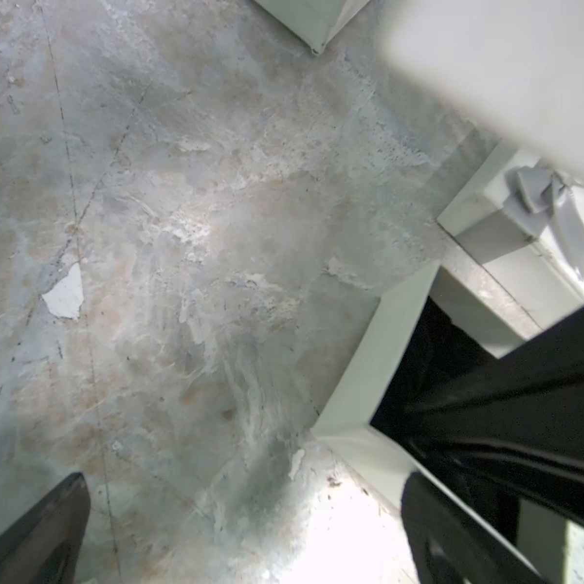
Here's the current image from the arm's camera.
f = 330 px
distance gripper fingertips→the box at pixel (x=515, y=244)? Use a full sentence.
The gap between the jaw tips and the box at pixel (x=515, y=244) is about 6.0in.
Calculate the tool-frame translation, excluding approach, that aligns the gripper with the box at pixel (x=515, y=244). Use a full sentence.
The sideways and vertical offset from the gripper's axis to the box at pixel (x=515, y=244) is 4.9in to the right and 1.6in up.
